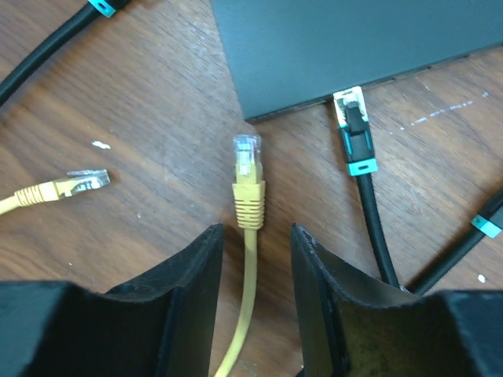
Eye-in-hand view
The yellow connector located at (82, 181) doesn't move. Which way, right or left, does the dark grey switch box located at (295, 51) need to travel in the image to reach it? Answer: left
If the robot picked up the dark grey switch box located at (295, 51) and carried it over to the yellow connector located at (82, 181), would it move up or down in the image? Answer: down
